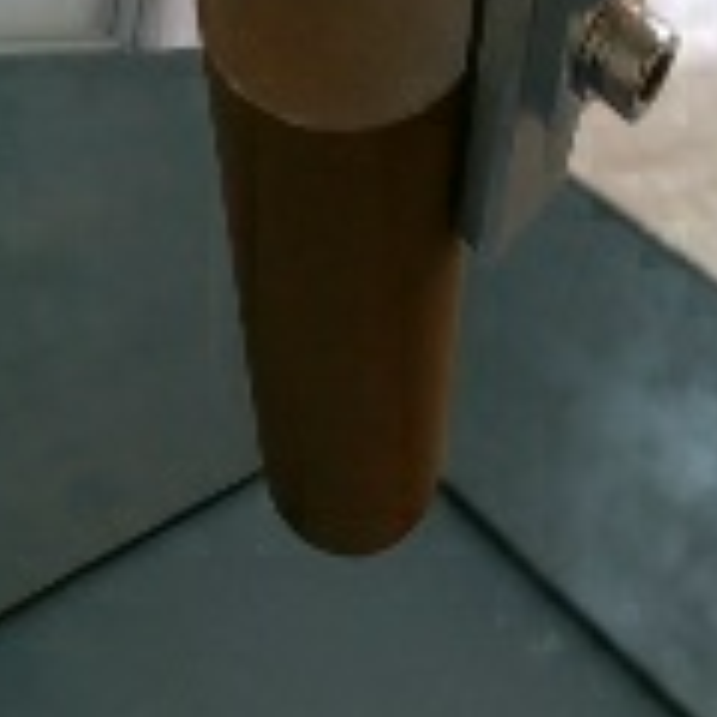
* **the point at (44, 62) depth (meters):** 0.50
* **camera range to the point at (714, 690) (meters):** 0.58
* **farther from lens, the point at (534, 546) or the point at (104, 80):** point at (534, 546)
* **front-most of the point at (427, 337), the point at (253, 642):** point at (427, 337)
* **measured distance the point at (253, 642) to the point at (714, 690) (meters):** 0.28
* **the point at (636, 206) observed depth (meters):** 0.78
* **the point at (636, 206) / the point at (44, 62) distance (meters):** 0.49
